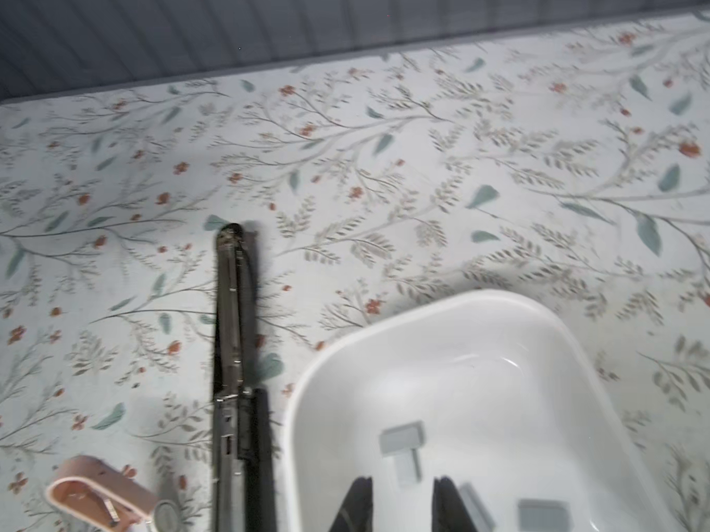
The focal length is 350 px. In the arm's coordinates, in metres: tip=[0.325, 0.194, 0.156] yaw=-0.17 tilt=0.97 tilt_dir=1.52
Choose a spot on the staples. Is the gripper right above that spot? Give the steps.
Staples: at (401, 437)
Spot straight below the gripper: (437, 497)
Offset right in the image ≈ -0.021 m
Offset up in the image ≈ 0.033 m
Image right, in the arm's axes = (cos(yaw), sin(yaw)) = (cos(-0.17), sin(-0.17)) = (0.986, -0.169)
Image up, in the arm's axes = (-sin(yaw), cos(yaw)) = (0.169, 0.986)
Move = offset right × image right + offset up × image up = -0.021 × (0.986, -0.169) + 0.033 × (0.169, 0.986) = (-0.015, 0.036) m
Goal = tip + move = (0.325, 0.194) + (-0.015, 0.036) = (0.310, 0.230) m
Distance to move = √((-0.015)² + 0.036²) = 0.039 m
Lined up (within 0.02 m)? 0.039 ≥ 0.02, so no
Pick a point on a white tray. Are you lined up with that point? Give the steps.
White tray: at (440, 308)
Spot straight below the gripper: (437, 497)
Offset right in the image ≈ 0.012 m
Offset up in the image ≈ 0.089 m
Image right, in the arm's axes = (cos(yaw), sin(yaw)) = (cos(-0.17), sin(-0.17)) = (0.986, -0.169)
Image up, in the arm's axes = (-sin(yaw), cos(yaw)) = (0.169, 0.986)
Move = offset right × image right + offset up × image up = 0.012 × (0.986, -0.169) + 0.089 × (0.169, 0.986) = (0.027, 0.086) m
Goal = tip + move = (0.325, 0.194) + (0.027, 0.086) = (0.352, 0.280) m
Distance to move = √(0.027² + 0.086²) = 0.090 m
Lined up (within 0.02 m)? 0.090 ≥ 0.02, so no
